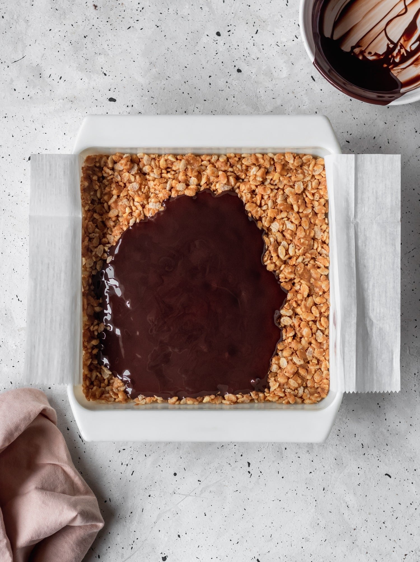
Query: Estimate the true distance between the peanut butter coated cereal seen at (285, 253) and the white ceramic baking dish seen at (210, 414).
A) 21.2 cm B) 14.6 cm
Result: B
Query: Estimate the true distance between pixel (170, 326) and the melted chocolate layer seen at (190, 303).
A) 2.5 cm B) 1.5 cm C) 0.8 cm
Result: A
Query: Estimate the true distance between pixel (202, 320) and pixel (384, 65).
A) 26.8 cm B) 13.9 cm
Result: A
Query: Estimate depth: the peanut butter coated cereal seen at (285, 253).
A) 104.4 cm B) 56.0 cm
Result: B
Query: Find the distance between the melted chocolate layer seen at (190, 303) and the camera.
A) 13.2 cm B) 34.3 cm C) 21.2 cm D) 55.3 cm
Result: D
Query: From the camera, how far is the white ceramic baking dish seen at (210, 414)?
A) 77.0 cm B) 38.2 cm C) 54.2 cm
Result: C
